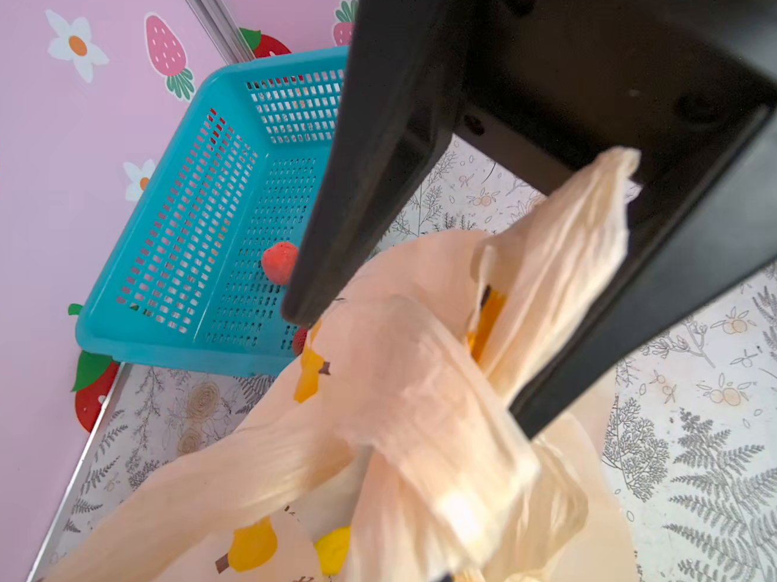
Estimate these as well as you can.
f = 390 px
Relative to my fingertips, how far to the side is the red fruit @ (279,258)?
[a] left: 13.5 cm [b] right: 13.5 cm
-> a
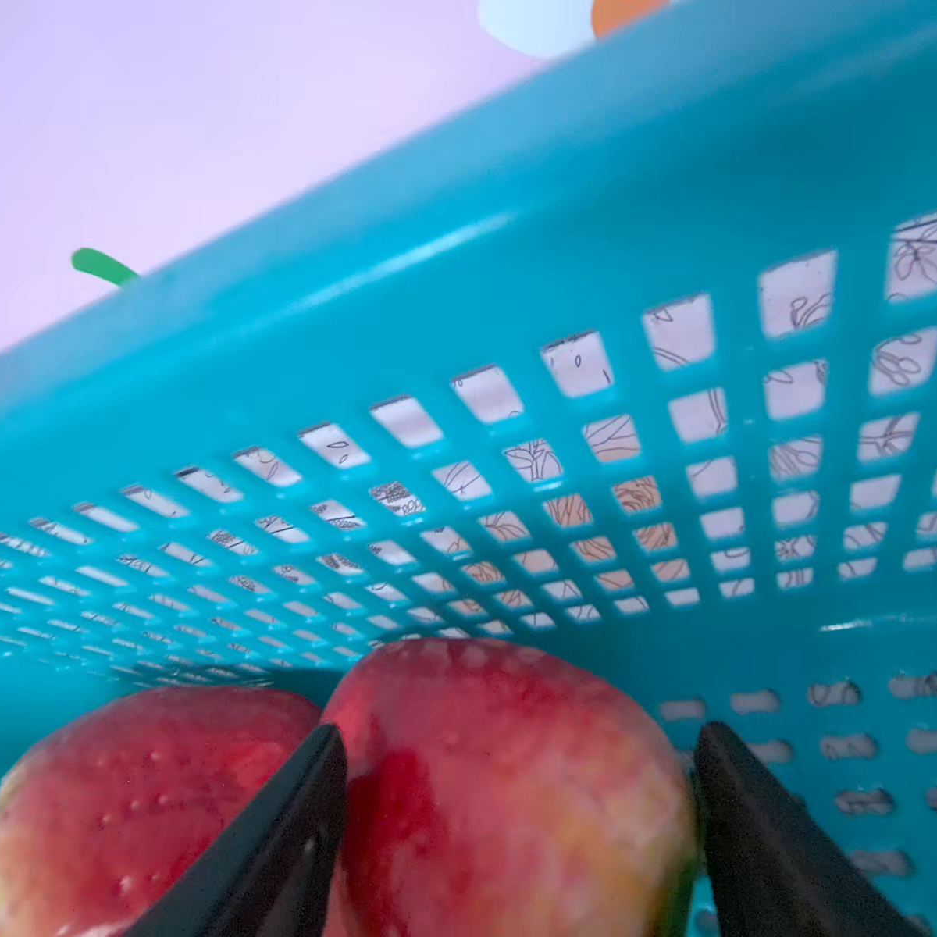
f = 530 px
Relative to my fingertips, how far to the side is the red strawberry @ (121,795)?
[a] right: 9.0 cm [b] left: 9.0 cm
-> b
